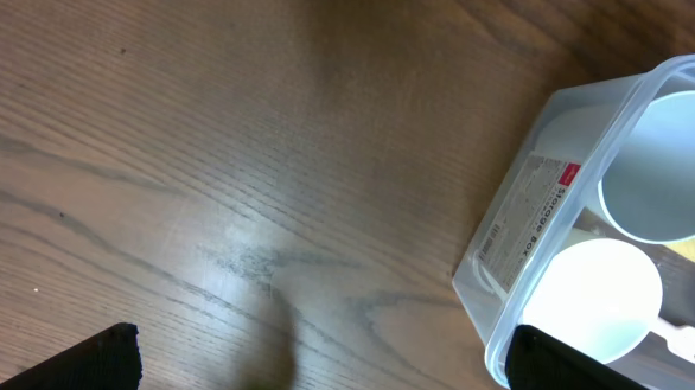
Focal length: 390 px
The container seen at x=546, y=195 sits 176mm from the gripper's fingertips.
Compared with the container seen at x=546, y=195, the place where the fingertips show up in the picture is lower.
